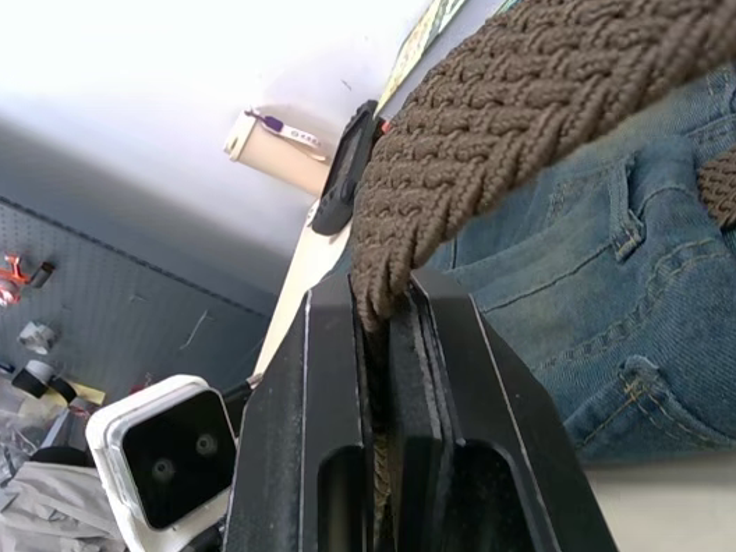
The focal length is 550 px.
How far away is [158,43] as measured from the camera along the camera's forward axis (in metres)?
0.812

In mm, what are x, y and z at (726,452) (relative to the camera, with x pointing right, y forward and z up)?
(108, 166, -53)

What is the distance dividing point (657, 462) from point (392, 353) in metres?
0.159

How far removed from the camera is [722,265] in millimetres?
159

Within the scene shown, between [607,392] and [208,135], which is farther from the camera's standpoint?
[208,135]

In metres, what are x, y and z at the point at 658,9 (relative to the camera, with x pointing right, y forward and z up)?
(0.034, 0.063, 0.031)

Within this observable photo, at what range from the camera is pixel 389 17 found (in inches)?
28.20

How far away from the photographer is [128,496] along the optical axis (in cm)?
18.1

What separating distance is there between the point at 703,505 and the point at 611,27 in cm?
15.9

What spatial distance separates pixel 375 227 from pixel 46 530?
1.443m

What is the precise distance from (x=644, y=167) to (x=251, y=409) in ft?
0.640

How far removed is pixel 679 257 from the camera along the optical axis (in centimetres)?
17.2

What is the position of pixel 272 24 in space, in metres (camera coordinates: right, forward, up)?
(-0.137, 0.755, 0.359)

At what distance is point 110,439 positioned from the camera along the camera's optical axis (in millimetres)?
182

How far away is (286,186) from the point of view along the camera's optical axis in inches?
38.93

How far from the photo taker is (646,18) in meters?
0.063

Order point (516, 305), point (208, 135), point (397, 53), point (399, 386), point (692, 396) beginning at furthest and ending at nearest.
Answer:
point (208, 135), point (397, 53), point (516, 305), point (692, 396), point (399, 386)

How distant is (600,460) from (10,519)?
1.412 m

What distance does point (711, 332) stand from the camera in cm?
15.3

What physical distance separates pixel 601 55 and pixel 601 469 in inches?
7.32

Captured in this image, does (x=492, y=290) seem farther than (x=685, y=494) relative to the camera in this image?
Yes

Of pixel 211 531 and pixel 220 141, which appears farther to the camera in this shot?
pixel 220 141

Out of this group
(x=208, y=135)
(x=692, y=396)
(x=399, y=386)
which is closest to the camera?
(x=399, y=386)
